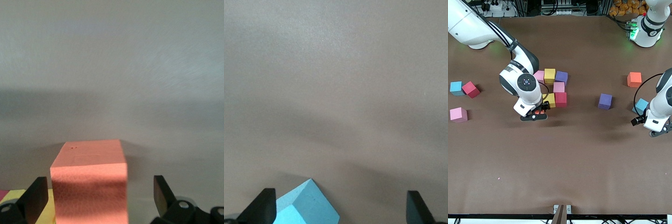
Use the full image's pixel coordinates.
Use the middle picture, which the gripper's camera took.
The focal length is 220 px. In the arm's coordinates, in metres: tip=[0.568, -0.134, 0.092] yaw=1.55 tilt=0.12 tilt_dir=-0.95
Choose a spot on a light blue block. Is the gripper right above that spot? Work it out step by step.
Light blue block: at (301, 221)
Spot straight below the gripper: (355, 157)
Offset right in the image ≈ -0.048 m
Offset up in the image ≈ -0.047 m
Image right, in the arm's axes = (cos(yaw), sin(yaw)) = (cos(1.55), sin(1.55)) = (0.021, 1.000)
Image up, in the arm's axes = (-sin(yaw), cos(yaw)) = (-1.000, 0.021)
Move = offset right × image right + offset up × image up = -0.048 × (0.021, 1.000) + (-0.047) × (-1.000, 0.021) = (0.046, -0.049) m
Goal = tip + move = (0.568, -0.134) + (0.046, -0.049) = (0.614, -0.183) m
Distance to move = √(0.046² + (-0.049)²) = 0.067 m
Lined up (within 0.02 m)? 0.067 ≥ 0.02, so no
